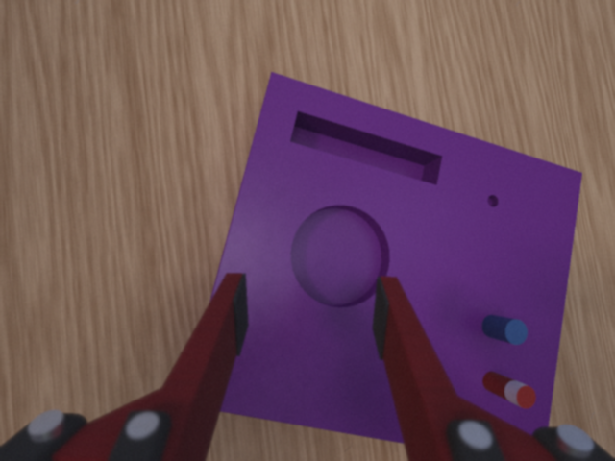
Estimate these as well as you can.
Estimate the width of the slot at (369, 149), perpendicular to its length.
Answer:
0.6 in
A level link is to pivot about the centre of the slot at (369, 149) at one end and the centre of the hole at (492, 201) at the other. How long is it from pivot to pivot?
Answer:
2.8 in
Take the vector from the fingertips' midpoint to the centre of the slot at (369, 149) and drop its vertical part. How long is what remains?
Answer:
3.1 in
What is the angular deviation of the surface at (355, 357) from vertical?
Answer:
90 deg
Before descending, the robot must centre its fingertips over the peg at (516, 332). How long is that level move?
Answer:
4.1 in
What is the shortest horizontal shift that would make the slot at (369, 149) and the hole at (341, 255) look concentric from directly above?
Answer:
2.1 in
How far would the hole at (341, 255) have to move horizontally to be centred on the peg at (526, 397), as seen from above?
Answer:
3.8 in
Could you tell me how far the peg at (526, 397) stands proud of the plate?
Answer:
0.9 in
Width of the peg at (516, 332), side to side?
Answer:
0.5 in
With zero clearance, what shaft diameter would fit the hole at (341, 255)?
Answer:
1.9 in
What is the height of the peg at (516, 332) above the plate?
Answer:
0.7 in
